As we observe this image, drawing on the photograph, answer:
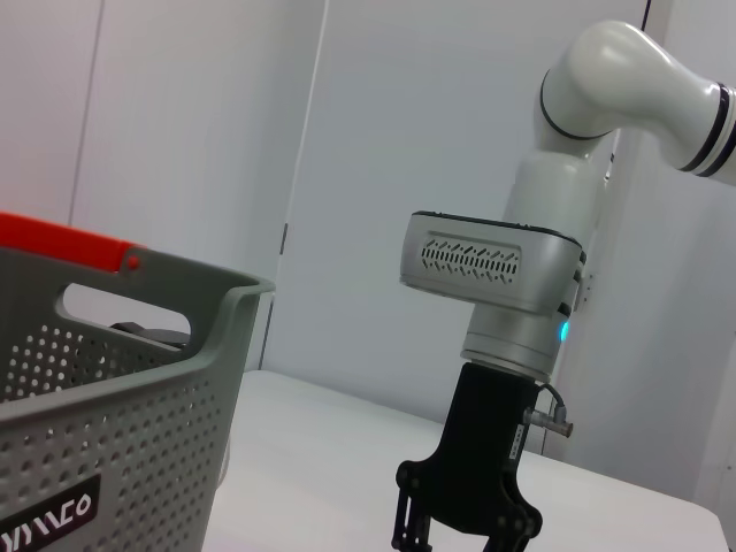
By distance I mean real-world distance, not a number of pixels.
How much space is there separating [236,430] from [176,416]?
1.260 ft

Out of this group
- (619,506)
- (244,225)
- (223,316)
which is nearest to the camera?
(223,316)

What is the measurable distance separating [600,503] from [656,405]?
0.640 ft

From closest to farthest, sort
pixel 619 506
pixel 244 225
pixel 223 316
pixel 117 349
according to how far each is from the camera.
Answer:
pixel 223 316, pixel 117 349, pixel 619 506, pixel 244 225

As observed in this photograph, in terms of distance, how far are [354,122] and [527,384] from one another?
1.975 feet

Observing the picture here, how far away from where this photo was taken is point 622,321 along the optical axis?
87.6cm

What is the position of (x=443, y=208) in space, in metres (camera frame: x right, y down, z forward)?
(0.107, -0.094, 0.914)

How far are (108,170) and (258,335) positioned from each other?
382 mm

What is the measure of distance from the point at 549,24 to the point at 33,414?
2.590ft

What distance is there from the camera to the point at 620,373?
0.88 metres

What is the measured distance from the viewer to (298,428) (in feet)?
2.55

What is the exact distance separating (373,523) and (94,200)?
37.8 centimetres

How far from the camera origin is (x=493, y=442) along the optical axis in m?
0.42

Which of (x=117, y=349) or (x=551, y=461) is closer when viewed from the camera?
(x=117, y=349)

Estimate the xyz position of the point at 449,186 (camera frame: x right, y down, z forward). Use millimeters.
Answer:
(114, -122, 910)

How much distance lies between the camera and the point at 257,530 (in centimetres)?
53.3

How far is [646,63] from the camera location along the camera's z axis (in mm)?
440

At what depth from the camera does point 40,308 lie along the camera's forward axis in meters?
0.51

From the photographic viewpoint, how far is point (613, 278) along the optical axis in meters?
0.88

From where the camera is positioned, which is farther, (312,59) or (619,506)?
(312,59)

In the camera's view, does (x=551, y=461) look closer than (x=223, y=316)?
No

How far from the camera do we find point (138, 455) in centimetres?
33.5

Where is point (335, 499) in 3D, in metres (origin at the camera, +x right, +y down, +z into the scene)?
(-0.022, 0.192, 0.614)
